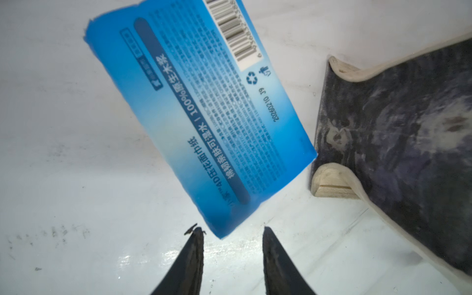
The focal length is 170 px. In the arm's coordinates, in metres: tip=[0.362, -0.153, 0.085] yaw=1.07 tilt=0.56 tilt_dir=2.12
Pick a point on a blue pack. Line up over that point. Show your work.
Blue pack: pixel (181, 53)
Going straight down, the gripper lands at: (212, 198)
Error right in the picture ~ -0.028 m
Error up in the picture ~ 0.089 m
Picture right, in the arm's axes = (cos(yaw), sin(yaw)) = (cos(1.07), sin(1.07)) = (0.480, 0.877)
Picture up, in the arm's axes = (-sin(yaw), cos(yaw)) = (-0.877, 0.480)
Move = error right * picture right + error up * picture up = -0.028 * (0.480, 0.877) + 0.089 * (-0.877, 0.480) = (-0.091, 0.018) m
Goal = tip + move = (0.362, -0.153) + (-0.091, 0.018) = (0.271, -0.135) m
Distance to move = sqrt((-0.091)**2 + 0.018**2) = 0.093 m
Lined up before the move (within 0.02 m)? 0.093 >= 0.02, so no
